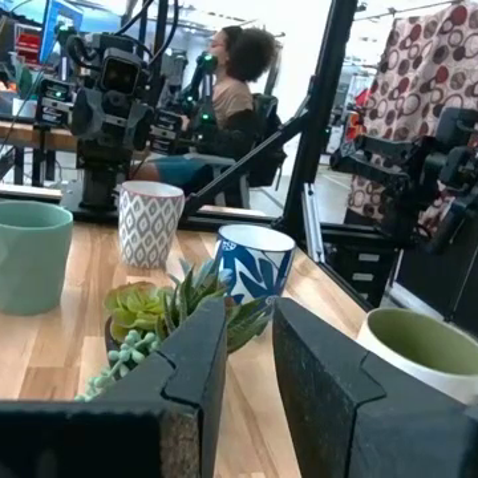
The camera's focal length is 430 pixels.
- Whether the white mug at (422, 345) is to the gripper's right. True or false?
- true
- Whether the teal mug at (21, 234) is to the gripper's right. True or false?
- false
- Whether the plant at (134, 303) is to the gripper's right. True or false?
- false
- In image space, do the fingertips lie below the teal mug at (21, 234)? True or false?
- True.
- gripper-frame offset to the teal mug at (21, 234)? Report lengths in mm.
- In the gripper frame, the offset from the fingertips to the teal mug at (21, 234) is 191 mm to the left, 73 mm down and 280 mm forward.
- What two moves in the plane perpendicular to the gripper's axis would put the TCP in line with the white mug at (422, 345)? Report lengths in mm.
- It's 172 mm to the right and 158 mm down.
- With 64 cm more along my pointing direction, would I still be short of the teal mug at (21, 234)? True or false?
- false
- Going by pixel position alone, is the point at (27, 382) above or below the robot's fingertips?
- In the picture, the point at (27, 382) is below the robot's fingertips.
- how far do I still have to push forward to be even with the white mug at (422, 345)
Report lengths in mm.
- About 227 mm along the axis.
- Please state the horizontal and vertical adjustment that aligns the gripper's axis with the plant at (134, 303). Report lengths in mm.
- To line the gripper up with the plant at (134, 303) in its own frame, it should move 75 mm to the left and 106 mm down.
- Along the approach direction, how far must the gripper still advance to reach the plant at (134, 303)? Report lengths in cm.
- 21 cm more.
